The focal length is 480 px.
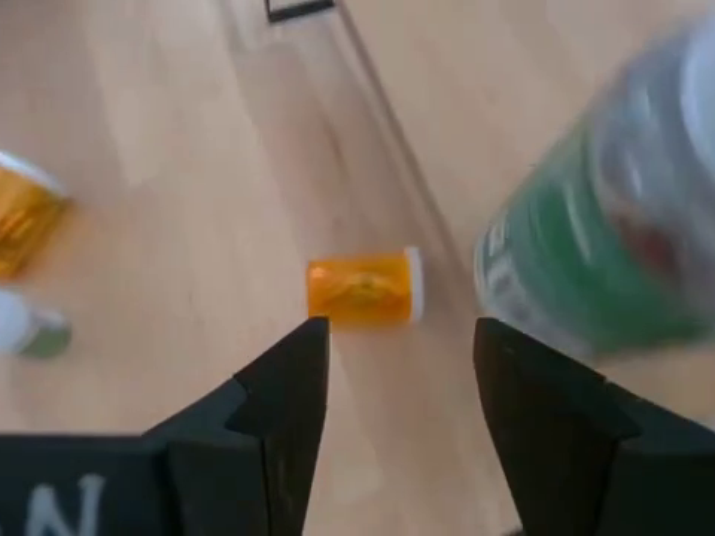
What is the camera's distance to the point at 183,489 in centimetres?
4.0

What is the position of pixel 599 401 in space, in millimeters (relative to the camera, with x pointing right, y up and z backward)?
(35, -19, -69)

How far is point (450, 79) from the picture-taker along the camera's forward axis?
0.20 meters

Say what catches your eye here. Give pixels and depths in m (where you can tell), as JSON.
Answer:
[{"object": "green bottle", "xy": [624, 224]}, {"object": "orange bottle", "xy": [364, 288], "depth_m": 0.282}]

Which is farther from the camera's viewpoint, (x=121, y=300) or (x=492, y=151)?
(x=121, y=300)

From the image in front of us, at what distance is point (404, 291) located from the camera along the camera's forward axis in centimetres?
27.9

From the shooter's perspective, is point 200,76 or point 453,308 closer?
point 453,308

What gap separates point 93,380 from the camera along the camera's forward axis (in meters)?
0.28

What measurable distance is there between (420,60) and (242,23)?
0.761ft

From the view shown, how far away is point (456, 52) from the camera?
20.2cm

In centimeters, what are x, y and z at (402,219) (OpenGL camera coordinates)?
(3.1, 3.3, -32.7)

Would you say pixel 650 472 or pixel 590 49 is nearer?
pixel 650 472

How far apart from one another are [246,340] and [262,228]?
0.07 meters

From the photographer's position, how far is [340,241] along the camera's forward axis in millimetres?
320

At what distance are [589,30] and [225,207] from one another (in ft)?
0.75

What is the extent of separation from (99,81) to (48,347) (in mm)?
196

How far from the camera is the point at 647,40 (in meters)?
0.21

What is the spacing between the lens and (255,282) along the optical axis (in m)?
0.31
